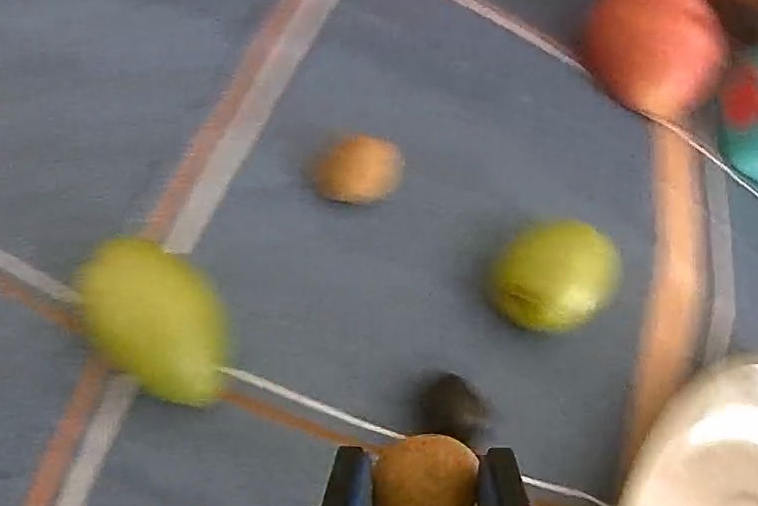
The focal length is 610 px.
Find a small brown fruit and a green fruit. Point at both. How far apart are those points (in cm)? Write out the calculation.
Small brown fruit: at (359, 170), depth ≈ 21.0 cm
Green fruit: at (154, 314), depth ≈ 15.4 cm
Offset across the image ≈ 7.0 cm
Depth offset = 21.0 - 15.4 = 5.6 cm
Straight-line distance = √(offset across the image² + depth offset²) = √(7.0² + 5.6²) = 9.0 cm
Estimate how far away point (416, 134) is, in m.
0.243
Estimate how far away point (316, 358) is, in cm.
19.9
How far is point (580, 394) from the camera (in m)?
0.234
